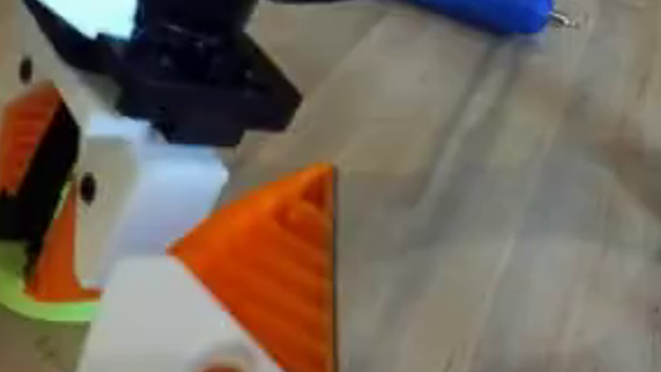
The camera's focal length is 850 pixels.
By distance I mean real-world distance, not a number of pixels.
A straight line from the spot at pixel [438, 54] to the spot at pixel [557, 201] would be 0.163 m long.
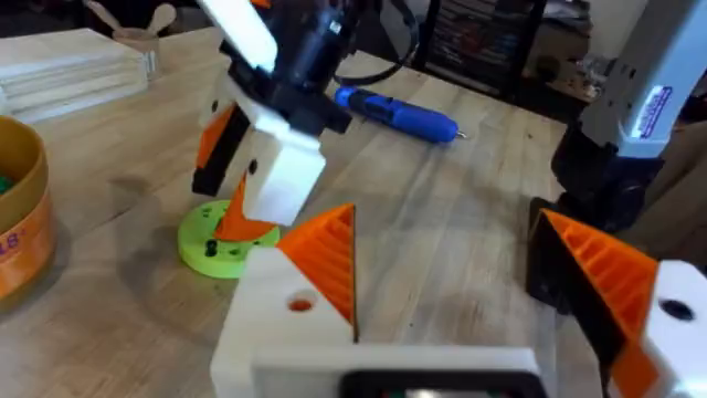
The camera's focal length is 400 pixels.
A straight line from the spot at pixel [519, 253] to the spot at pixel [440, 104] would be 0.435 m long.
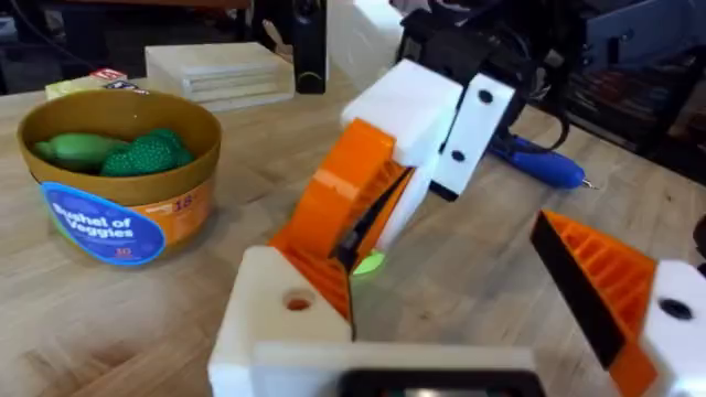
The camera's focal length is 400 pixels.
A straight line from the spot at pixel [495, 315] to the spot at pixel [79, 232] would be 0.361 m long.
